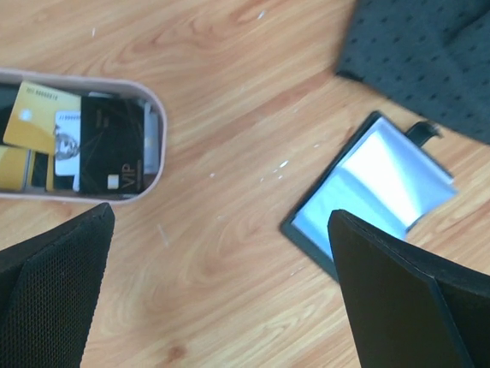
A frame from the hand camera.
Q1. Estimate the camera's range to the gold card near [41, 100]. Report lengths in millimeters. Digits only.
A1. 311

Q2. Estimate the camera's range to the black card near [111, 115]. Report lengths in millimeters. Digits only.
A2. 321

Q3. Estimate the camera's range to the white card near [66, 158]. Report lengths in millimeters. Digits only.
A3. 310

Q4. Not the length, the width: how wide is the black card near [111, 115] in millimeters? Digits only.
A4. 52

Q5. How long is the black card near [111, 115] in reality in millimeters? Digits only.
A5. 83

